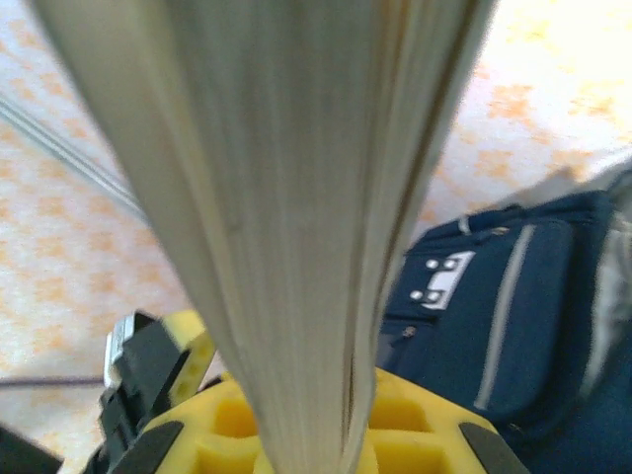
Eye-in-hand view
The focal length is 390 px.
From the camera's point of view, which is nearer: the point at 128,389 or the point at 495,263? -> point at 128,389
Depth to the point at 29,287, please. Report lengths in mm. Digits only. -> 731
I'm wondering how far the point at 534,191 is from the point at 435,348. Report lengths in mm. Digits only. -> 292
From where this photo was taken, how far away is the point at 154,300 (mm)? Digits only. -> 854
